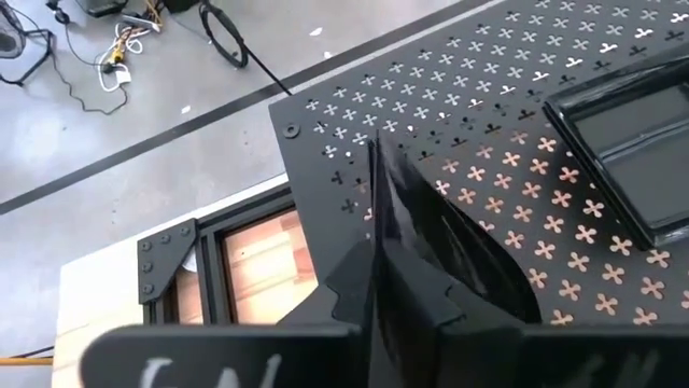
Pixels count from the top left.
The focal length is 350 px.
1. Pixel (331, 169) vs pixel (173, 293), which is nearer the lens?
pixel (331, 169)
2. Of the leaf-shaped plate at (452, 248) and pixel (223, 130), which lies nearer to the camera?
the leaf-shaped plate at (452, 248)
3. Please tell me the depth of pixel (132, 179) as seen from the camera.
153.2 centimetres
